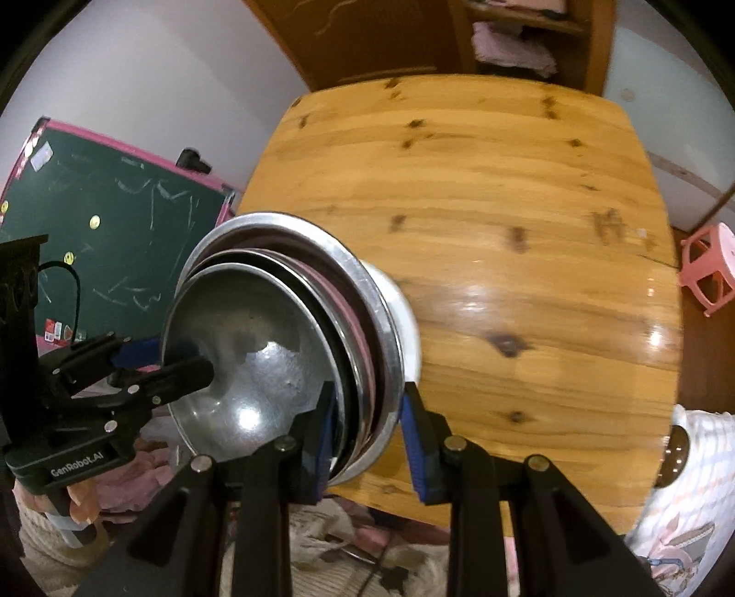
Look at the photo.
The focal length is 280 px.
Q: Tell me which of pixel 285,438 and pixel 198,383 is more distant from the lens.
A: pixel 198,383
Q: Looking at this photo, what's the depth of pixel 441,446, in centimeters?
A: 7.8 cm
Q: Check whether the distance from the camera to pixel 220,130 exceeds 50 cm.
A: yes
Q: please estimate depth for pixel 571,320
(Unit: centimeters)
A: 22.5 cm
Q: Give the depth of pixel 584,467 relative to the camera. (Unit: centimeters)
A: 18.7 cm
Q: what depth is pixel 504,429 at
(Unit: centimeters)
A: 22.9 cm
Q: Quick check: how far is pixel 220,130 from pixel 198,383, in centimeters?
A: 113.3 cm
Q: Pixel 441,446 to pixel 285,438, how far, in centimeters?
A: 4.8 cm
